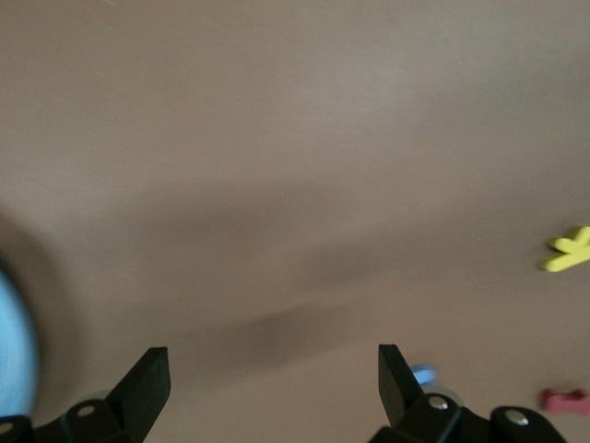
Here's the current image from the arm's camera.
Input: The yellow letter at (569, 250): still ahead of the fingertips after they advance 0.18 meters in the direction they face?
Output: No.
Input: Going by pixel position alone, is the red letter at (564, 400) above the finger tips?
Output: No.
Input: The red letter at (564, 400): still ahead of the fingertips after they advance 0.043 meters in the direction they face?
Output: Yes.
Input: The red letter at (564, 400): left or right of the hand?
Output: right
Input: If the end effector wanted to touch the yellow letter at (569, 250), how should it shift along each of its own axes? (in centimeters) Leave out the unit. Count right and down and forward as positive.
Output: 19.2, -3.3, 7.2
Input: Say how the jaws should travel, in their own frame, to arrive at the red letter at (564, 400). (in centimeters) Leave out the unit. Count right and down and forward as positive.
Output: 20.5, 7.8, 8.1
